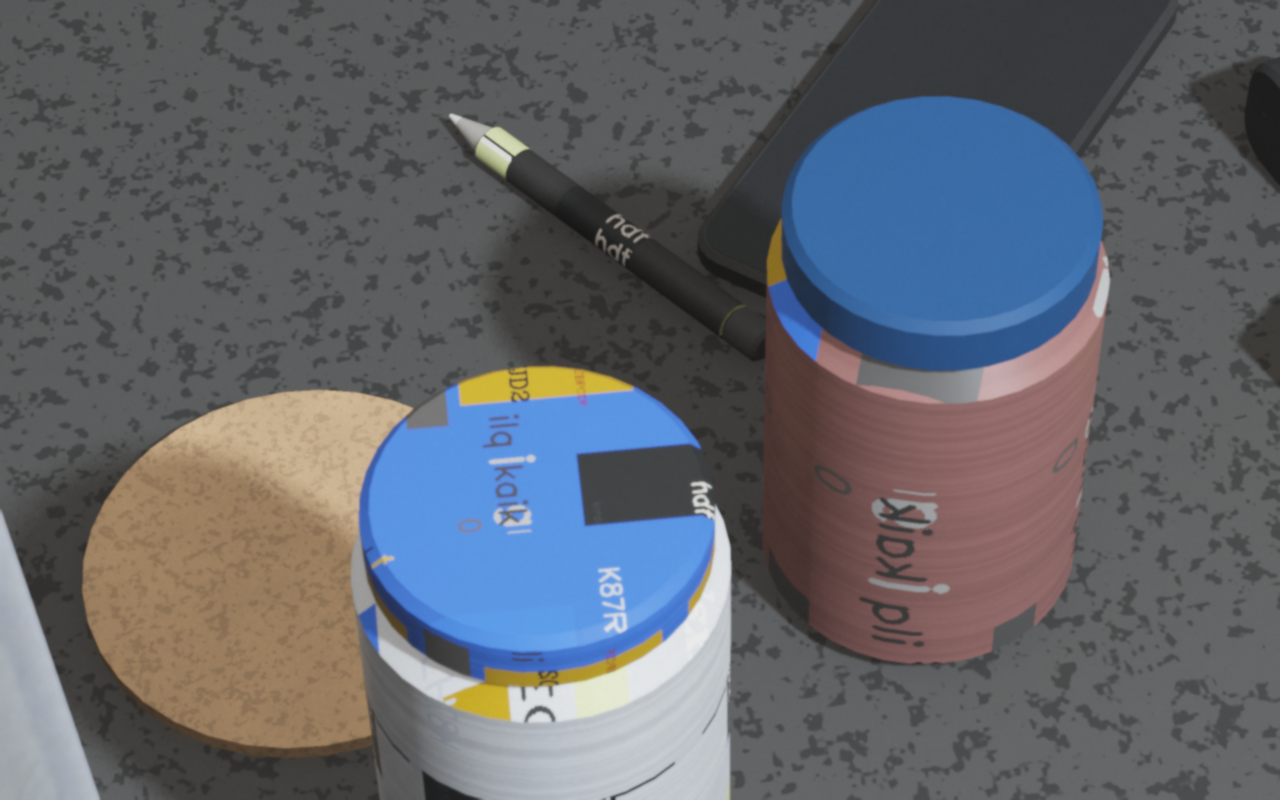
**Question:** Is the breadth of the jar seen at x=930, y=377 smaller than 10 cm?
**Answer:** Yes.

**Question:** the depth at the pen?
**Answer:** 86.5 cm.

